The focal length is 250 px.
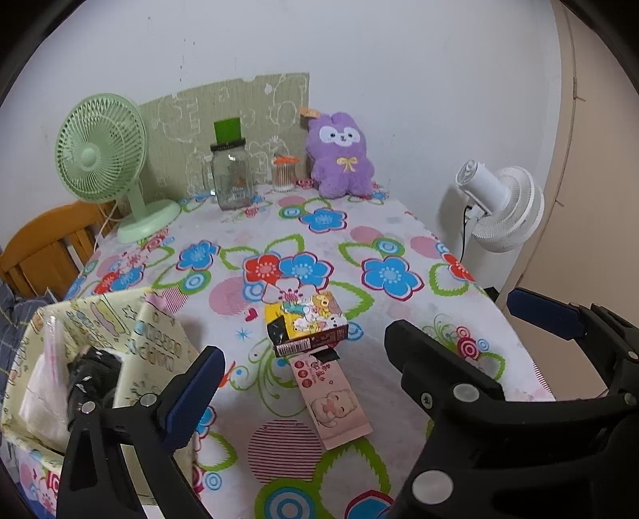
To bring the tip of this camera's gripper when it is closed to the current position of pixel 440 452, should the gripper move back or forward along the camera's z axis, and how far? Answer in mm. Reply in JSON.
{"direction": "back", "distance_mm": 91}

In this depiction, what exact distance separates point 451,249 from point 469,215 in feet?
1.01

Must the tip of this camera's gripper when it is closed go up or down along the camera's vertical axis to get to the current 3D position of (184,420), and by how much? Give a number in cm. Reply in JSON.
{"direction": "down", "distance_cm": 1.7}

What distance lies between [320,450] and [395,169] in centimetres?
68.4

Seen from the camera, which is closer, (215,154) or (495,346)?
(495,346)

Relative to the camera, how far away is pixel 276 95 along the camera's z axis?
1.460 ft

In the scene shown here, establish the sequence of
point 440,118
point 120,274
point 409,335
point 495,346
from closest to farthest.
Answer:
point 409,335 < point 495,346 < point 120,274 < point 440,118

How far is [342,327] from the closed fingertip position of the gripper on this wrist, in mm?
93

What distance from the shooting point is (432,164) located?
63.5 cm

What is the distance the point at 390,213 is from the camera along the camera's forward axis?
44.4 centimetres

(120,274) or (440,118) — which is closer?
(120,274)

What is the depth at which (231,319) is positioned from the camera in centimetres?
25.6

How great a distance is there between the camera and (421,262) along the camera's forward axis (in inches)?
12.91

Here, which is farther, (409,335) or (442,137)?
(442,137)

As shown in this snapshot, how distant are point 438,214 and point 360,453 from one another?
795 mm

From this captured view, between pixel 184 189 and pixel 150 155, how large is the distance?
0.457ft

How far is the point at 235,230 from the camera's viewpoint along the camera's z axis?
403mm

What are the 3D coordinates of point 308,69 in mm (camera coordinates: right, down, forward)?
(-31, -483, 414)

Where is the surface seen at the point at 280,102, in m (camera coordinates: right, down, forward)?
(-0.098, -0.411, 0.458)

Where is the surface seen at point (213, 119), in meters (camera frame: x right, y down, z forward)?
(-0.254, -0.372, 0.444)

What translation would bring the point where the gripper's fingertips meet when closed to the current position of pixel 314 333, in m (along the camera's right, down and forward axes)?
(-0.007, 0.013, 0.085)

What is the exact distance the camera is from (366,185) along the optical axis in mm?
488

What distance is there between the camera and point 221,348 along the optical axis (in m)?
0.23

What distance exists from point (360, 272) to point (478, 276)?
1.07 m

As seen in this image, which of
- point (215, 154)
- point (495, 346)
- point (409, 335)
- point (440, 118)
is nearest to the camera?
point (409, 335)

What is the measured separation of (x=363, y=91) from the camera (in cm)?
47.1

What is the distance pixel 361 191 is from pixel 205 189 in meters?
0.39
